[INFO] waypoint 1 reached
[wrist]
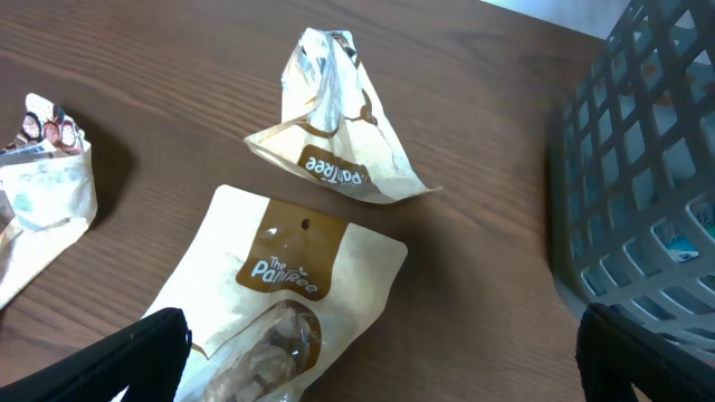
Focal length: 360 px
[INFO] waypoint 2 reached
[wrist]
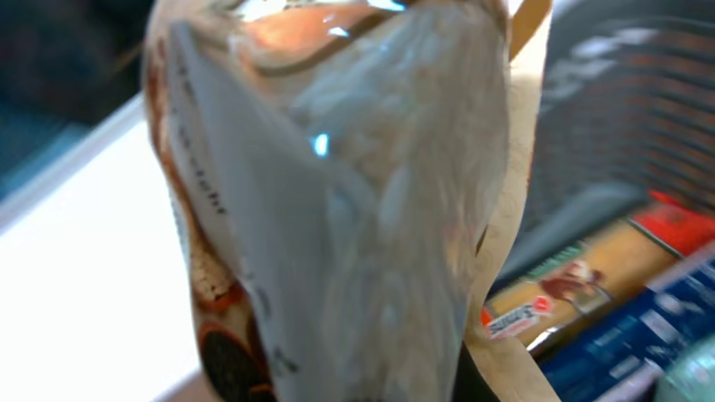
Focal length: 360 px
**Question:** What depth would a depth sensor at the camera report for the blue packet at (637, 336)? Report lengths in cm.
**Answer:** As far as I can tell, the blue packet at (637, 336) is 32.4 cm from the camera.

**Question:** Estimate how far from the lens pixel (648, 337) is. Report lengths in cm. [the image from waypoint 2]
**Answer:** The scene depth at pixel (648, 337) is 32.0 cm.

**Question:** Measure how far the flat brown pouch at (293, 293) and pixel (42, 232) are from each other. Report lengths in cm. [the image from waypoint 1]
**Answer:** Pixel (42, 232) lies at a distance from the flat brown pouch at (293, 293) of about 17.7 cm.

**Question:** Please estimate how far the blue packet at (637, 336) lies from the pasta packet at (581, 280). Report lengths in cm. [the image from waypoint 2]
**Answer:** From the blue packet at (637, 336) to the pasta packet at (581, 280) it is 7.7 cm.

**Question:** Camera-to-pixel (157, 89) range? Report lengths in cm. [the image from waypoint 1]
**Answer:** Seen from the camera, pixel (157, 89) lies at a depth of 34.2 cm.

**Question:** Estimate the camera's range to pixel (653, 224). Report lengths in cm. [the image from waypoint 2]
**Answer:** From the lens, pixel (653, 224) is about 39.1 cm away.

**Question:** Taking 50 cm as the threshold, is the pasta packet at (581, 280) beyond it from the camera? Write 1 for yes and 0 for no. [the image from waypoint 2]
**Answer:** 0

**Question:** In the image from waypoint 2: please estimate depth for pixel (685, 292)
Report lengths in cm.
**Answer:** The distance from the camera to pixel (685, 292) comes out to 32.5 cm.

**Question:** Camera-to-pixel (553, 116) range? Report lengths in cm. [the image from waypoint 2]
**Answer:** The z-distance from the camera to pixel (553, 116) is 37.4 cm.

